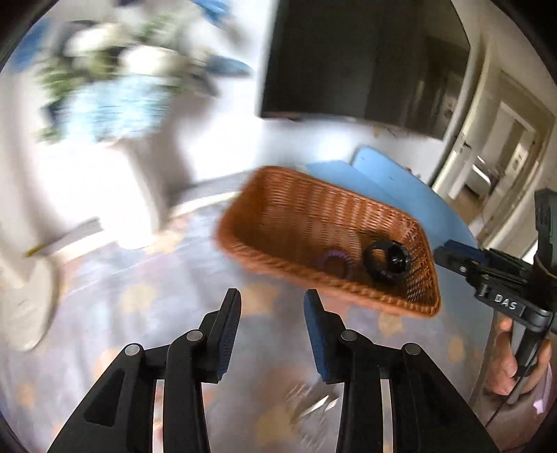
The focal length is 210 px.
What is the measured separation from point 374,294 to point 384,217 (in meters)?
0.177

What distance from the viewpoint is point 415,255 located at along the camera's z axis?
0.279 m

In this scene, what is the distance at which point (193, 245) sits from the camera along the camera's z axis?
281 mm

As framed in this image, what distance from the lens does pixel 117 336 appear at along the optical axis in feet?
0.582

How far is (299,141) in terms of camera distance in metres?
0.430

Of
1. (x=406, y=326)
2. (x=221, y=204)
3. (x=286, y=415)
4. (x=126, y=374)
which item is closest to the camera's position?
(x=126, y=374)

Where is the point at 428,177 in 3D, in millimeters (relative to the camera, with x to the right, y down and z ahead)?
(1174, -461, 1278)

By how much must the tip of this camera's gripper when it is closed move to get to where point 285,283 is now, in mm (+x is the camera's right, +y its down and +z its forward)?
(15, 22, 136)

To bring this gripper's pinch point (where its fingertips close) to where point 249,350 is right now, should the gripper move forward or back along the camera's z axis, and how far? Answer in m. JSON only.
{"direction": "forward", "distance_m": 0.074}

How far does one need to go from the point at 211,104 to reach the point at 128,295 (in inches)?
11.61

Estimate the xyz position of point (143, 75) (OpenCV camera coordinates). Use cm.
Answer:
(-11.2, -14.0, 11.8)

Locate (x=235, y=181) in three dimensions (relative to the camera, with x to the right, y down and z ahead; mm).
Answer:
(-70, -105, 380)

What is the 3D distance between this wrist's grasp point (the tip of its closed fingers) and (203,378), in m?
0.075

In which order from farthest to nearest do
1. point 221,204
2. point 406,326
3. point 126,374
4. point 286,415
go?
point 221,204
point 406,326
point 286,415
point 126,374

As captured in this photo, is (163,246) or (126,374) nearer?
(126,374)

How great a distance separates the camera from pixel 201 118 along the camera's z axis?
11.19 inches

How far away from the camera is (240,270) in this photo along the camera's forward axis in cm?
26.8

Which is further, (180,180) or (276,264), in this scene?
(180,180)

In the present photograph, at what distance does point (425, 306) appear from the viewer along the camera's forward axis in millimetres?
193

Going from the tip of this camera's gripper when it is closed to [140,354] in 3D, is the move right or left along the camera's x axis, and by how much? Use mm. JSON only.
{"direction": "left", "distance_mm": 49}

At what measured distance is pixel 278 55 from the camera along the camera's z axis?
18.1 centimetres

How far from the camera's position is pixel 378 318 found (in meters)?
0.248

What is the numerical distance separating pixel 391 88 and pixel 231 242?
415 mm

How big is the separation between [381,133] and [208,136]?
545 mm

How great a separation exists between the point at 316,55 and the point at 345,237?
27.3 cm

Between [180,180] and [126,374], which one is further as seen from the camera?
[180,180]

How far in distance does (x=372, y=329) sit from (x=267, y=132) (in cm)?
37.1
